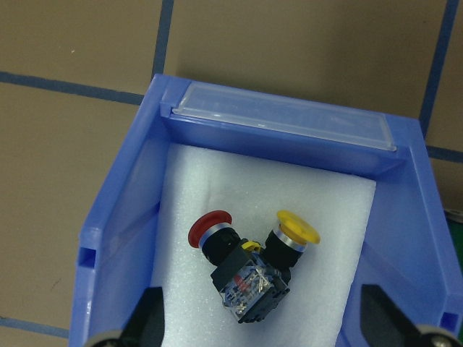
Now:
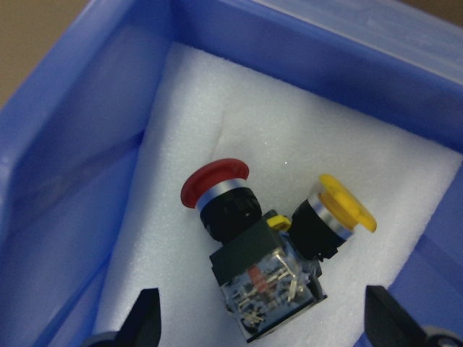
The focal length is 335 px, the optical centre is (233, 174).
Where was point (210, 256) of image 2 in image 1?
[211, 275]
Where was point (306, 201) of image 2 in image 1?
[272, 230]
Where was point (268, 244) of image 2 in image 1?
[243, 260]
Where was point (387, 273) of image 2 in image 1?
[346, 275]
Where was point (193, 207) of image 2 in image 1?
[197, 246]
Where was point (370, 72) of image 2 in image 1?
[289, 144]
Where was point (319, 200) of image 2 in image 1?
[279, 228]
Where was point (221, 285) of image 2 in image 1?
[219, 291]
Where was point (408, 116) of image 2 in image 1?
[327, 164]
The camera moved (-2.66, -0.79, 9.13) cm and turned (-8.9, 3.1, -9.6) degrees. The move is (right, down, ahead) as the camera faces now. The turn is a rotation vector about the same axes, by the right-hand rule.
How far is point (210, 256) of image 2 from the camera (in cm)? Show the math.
Match in image 1: (211, 275)
Lens distortion: small
Without the rotation = (211, 275) rotated by (8.9, -3.1, 9.6) degrees = (182, 215)
Shift in y = 215 - 256 = -41 px
Pixels from centre = 215 - 174 = 41 px
Depth = (focal length * move down - pixels from centre * move ahead) / shift = (335 * (-0.79) - 41 * 9.13) / (-41) = (-264.65 - 374.33) / (-41) = -638.98 / (-41) = 15.6 cm
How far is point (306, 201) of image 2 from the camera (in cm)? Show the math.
Match in image 1: (272, 230)
Lens distortion: small
Without the rotation = (272, 230) rotated by (8.9, -3.1, 9.6) degrees = (248, 182)
Shift in x = 248 - 306 = -58 px
Pixels from centre = 248 - 233 = 15 px
Depth = (focal length * move right - pixels from centre * move ahead) / shift = (335 * (-2.66) - 15 * 9.13) / (-58) = (-891.1 - 136.95) / (-58) = -1028.05 / (-58) = 17.7 cm
